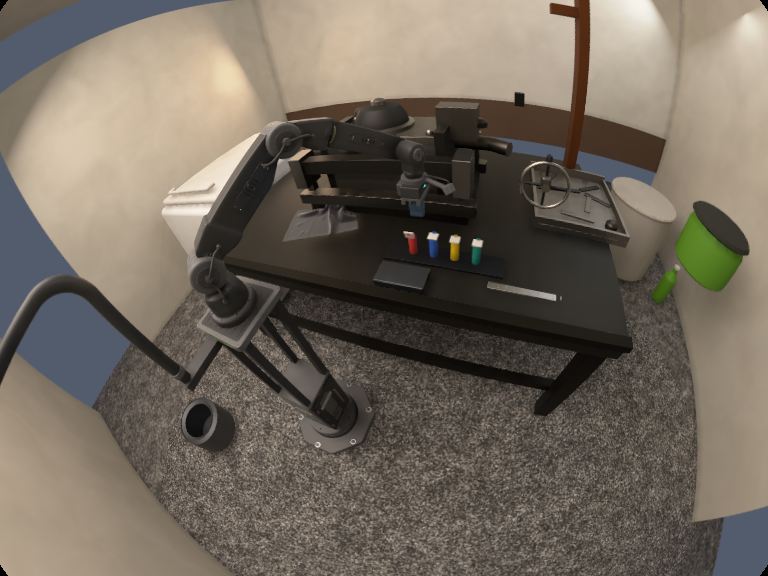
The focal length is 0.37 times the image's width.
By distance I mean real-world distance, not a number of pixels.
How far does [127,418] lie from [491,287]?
99.29 inches

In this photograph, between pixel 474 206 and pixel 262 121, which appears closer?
pixel 474 206

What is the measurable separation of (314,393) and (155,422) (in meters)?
1.476

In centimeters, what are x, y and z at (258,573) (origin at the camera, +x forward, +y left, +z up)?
(76.6, 59.5, -135.3)

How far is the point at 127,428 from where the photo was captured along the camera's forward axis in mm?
1312

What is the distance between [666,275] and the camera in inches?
48.87

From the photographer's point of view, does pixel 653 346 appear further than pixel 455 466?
Yes

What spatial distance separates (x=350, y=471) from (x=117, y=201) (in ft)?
7.613

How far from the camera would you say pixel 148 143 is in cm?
145.3

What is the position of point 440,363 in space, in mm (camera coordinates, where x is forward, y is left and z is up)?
(1203, -247, -330)

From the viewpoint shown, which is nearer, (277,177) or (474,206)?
(474,206)

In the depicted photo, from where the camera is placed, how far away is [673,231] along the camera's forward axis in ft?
4.576

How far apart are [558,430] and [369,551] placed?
102.9cm

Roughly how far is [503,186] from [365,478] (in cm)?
148.3

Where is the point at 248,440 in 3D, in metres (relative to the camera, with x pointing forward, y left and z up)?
(1.268, 0.731, -0.822)

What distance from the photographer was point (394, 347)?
1.289m

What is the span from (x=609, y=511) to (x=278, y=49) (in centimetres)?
435.8

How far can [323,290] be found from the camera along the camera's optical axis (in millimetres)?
965

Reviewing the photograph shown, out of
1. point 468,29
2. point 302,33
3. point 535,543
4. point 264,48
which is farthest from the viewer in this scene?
point 264,48

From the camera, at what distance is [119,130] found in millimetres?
1184

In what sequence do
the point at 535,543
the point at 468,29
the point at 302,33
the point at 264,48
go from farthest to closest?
the point at 264,48
the point at 302,33
the point at 468,29
the point at 535,543

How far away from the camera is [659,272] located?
1519 millimetres

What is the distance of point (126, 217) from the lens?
1462 mm
